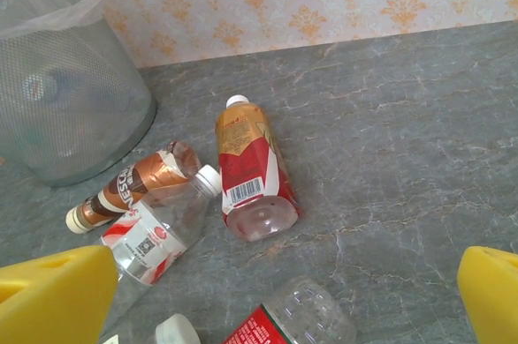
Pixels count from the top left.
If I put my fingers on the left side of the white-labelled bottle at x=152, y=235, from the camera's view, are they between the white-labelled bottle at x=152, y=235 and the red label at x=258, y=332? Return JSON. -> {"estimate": "no"}
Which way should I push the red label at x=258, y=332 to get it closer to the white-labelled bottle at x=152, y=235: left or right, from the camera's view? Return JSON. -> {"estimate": "left"}
